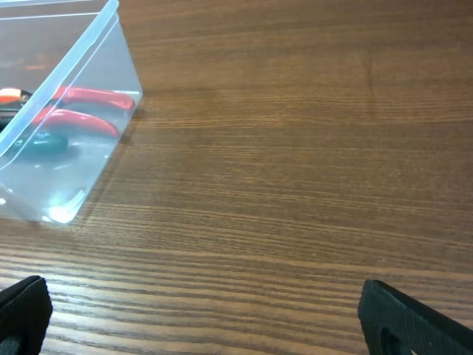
The container at (37,45) on the left side of the tool? (Y/N)
Y.
How far is the container at (37,45) beyond where the jaws currently end, along the gripper axis? Use centimetres. Just the number.
29
